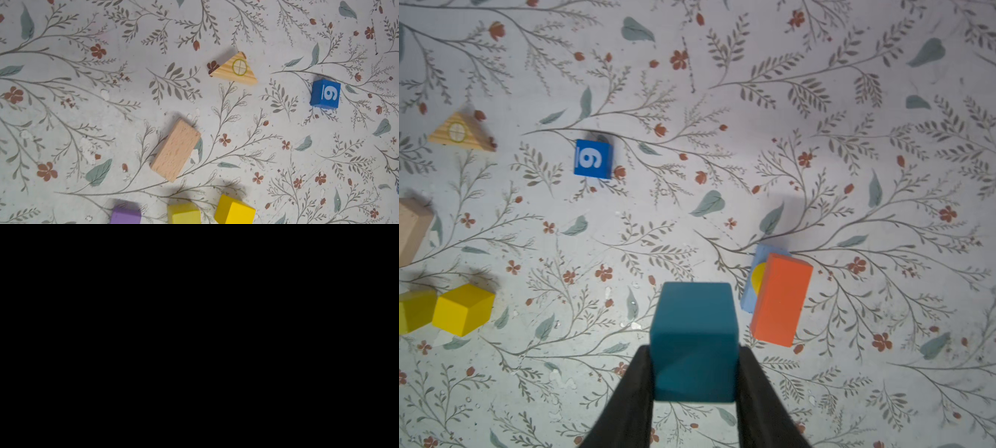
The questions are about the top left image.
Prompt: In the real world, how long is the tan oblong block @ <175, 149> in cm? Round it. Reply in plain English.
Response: It's 6 cm long.

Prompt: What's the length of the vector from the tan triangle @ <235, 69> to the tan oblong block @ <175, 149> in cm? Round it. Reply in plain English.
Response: Best guess: 11 cm.

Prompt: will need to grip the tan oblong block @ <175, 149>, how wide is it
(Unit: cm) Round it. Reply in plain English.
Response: Roughly 3 cm.

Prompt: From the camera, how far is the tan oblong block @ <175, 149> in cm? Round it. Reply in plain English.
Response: Depth: 25 cm.

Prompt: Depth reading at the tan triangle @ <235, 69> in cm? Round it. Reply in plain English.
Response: About 26 cm from the camera.

